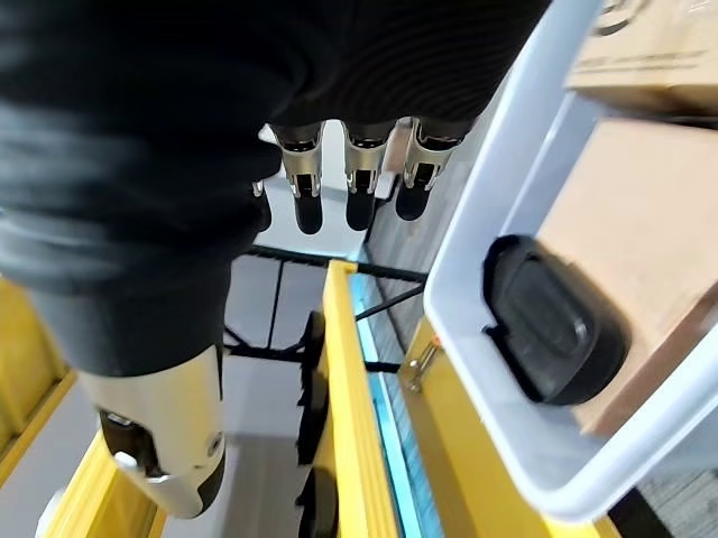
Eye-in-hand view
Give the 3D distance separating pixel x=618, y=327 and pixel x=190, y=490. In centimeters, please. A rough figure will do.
In the real scene, pixel x=618, y=327 and pixel x=190, y=490 are separated by 38 centimeters, point to point.
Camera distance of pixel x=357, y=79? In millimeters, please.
Along the camera's viewing axis, pixel x=357, y=79 is 72 millimeters out.
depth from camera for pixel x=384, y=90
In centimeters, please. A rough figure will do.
Pixel x=384, y=90 lies at roughly 8 centimeters from the camera.
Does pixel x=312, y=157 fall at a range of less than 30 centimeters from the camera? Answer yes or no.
Yes
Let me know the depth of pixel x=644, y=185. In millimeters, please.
Measured from the camera, pixel x=644, y=185 is 322 millimeters away.
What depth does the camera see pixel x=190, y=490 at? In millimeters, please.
Pixel x=190, y=490 appears at a camera distance of 82 millimeters.
